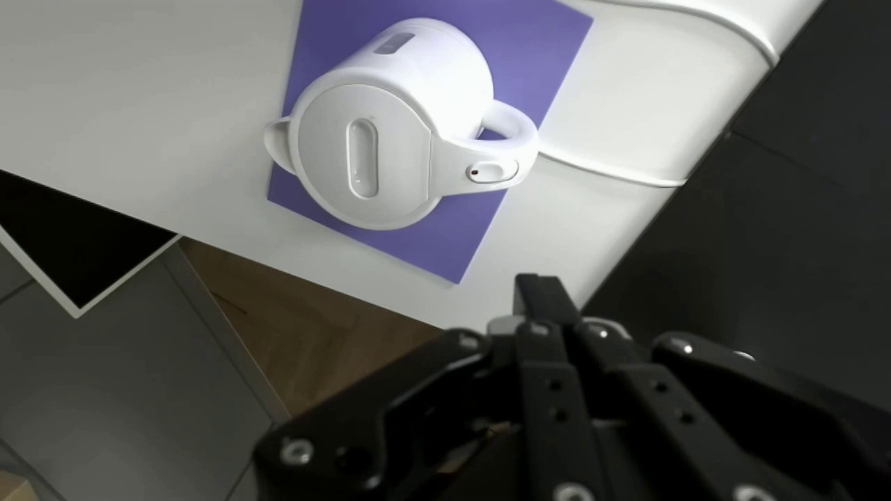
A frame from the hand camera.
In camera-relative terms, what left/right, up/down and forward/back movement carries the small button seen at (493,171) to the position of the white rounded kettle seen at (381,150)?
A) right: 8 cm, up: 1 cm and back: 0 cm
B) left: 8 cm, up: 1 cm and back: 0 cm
B

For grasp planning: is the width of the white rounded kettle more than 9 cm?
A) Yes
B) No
A

